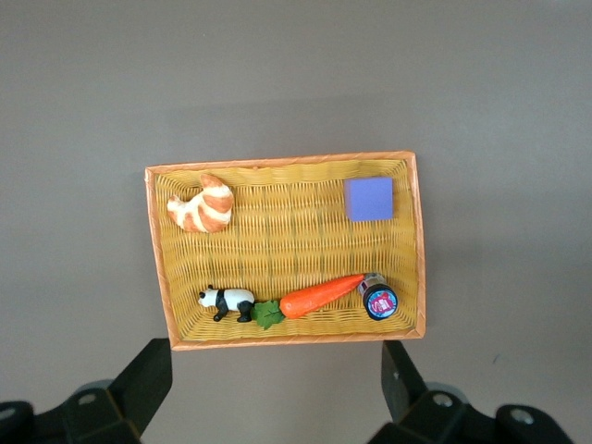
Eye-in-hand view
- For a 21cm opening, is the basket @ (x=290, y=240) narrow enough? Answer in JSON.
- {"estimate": false}
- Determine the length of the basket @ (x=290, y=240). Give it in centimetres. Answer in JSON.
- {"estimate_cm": 40.0}
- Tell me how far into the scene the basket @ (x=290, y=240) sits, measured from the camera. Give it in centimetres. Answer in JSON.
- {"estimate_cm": 59.4}
